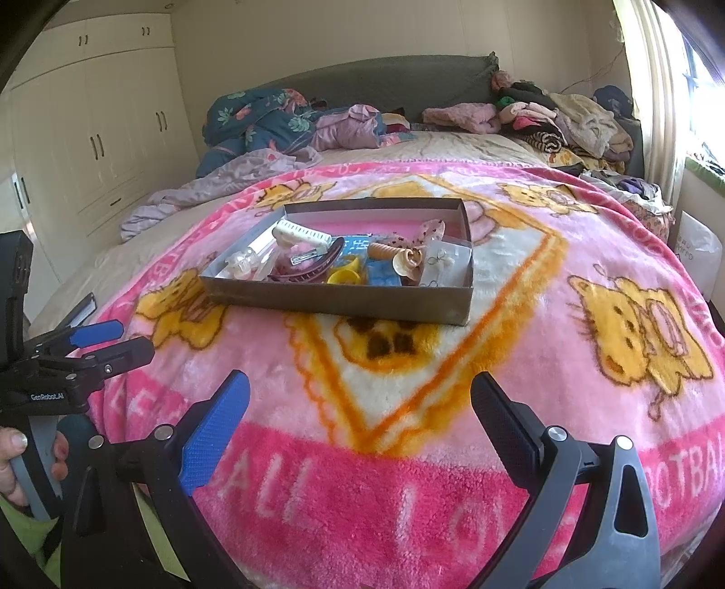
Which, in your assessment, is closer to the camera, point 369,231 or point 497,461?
point 497,461

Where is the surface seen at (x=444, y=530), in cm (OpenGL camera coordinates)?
(5.1, -14.1, -11.8)

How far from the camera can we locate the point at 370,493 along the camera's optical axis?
0.145 metres

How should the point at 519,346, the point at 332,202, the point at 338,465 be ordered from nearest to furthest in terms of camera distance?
1. the point at 338,465
2. the point at 519,346
3. the point at 332,202

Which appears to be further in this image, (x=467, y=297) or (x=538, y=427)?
(x=467, y=297)

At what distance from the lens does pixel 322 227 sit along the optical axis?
0.438 metres

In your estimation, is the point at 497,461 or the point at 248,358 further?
the point at 248,358

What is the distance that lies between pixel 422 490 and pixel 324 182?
2.289ft

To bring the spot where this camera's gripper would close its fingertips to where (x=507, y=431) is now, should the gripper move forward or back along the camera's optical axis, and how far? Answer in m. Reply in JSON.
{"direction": "back", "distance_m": 0.056}

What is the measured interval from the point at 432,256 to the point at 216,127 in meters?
1.516

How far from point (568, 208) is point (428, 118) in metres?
1.530

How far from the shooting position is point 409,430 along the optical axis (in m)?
0.176

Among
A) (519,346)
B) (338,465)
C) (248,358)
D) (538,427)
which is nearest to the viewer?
(538,427)

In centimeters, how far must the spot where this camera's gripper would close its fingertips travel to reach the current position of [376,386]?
8.8

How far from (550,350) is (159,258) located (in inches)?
26.65

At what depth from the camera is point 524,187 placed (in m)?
0.520

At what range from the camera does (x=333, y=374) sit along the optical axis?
0.223 meters

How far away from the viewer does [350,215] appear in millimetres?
438

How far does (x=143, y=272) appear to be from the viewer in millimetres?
455

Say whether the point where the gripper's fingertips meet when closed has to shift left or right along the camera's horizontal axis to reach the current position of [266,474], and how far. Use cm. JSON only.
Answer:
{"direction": "left", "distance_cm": 6.8}

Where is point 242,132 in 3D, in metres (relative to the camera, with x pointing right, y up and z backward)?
(-0.623, 0.874, -1.185)

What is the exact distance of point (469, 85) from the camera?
144.5 centimetres

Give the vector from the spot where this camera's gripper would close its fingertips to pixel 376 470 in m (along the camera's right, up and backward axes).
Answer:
(0.009, -0.076, -0.027)

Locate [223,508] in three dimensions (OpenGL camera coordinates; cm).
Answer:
(-10.2, -15.8, -14.5)

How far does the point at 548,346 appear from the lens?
19.6cm

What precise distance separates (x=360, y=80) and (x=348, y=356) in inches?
85.94

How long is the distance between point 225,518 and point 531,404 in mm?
243
